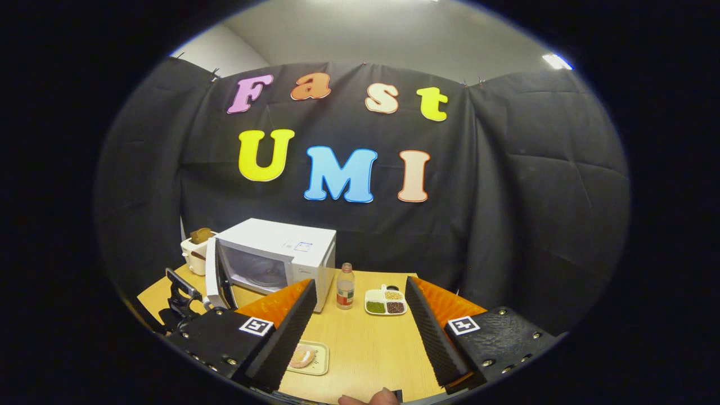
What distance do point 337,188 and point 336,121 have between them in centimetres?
38.7

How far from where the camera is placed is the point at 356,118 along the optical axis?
0.799 meters

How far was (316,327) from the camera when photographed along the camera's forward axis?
42.5 cm

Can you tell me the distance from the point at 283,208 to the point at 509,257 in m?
1.059

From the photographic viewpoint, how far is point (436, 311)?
0.087m

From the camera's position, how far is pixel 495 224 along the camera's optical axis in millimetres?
617

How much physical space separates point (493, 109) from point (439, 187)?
2.066 ft

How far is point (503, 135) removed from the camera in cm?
60.2

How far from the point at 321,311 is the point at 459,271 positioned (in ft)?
2.408

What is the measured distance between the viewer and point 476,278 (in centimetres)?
62.1

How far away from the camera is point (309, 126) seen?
2.584 feet

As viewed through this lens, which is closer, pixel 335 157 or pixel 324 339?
pixel 324 339

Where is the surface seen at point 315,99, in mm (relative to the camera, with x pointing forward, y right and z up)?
(765, -247, 634)

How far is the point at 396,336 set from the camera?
40.0 centimetres

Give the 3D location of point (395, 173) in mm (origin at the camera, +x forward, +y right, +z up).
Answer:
(842, 160, 179)

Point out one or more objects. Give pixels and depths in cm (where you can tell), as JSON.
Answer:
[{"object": "white microwave", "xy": [281, 256], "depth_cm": 45.6}, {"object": "clear bottle", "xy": [345, 287]}]

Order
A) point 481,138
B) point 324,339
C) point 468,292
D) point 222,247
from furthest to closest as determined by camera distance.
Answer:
point 481,138 > point 468,292 > point 222,247 > point 324,339
